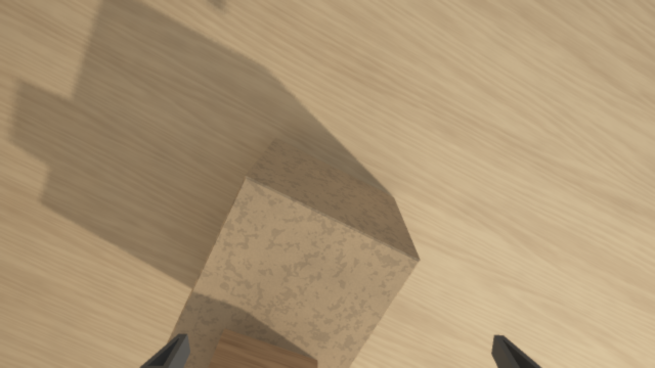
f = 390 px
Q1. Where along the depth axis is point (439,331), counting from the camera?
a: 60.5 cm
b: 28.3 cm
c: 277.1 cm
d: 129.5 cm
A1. b

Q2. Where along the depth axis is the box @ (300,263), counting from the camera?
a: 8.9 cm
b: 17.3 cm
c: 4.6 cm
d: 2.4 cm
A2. b

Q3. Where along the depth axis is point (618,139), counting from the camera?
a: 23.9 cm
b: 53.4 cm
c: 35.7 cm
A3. a

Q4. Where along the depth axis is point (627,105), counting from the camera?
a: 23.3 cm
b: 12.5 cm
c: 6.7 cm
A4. a

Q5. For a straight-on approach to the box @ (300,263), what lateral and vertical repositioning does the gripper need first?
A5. Left by 1.7 cm / up by 0.9 cm

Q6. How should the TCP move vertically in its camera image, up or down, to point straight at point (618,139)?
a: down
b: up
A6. b

